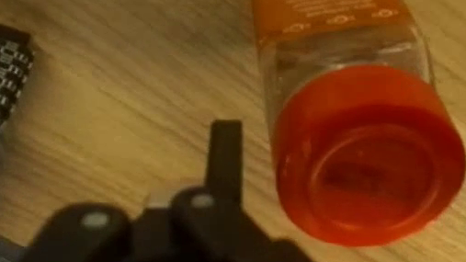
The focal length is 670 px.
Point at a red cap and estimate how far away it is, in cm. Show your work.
Location: (368, 146)
Opposite edges: (280, 197), (447, 114)
Size in pixels = √((447 - 280)² + (197 - 114)²) = 186 px
Physical size ≈ 4.1 cm
Depth = focal length × physical size / size in pixels = 670 × 4.1 / 186 = 14.8 cm
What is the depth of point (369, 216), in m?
0.158
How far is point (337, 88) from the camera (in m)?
0.150
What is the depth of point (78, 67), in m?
0.258
